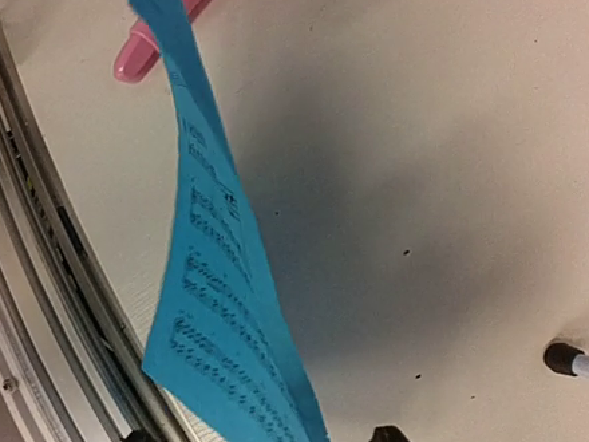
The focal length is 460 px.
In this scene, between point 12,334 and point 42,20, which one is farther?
point 42,20

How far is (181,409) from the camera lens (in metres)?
0.28

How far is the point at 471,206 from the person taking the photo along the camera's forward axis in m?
0.30

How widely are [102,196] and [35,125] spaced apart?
0.11 meters

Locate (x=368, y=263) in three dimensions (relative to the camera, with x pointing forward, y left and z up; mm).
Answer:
(296, -48, -27)

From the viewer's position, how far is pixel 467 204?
299 millimetres

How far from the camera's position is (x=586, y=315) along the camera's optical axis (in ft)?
0.89

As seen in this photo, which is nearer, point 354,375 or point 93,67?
point 354,375

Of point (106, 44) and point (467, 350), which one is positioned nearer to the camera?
point (467, 350)

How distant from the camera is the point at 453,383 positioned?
0.894ft

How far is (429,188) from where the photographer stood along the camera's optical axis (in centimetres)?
30.4

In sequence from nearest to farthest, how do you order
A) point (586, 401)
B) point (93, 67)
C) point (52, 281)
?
point (586, 401) < point (52, 281) < point (93, 67)

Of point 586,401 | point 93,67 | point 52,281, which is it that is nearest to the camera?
point 586,401

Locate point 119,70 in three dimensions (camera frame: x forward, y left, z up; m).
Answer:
(0.329, 0.136, 0.118)

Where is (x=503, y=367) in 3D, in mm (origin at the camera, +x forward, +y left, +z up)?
(271, -138, -95)

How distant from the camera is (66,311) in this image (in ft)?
0.98

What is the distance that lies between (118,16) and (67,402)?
32.5cm

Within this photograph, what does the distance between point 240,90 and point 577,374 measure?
30.4 centimetres

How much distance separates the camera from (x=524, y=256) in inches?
11.29

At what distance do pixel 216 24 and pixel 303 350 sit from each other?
0.26 m

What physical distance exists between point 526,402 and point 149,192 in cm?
30.2

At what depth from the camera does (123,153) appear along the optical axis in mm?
332

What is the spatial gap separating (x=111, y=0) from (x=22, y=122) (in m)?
0.14
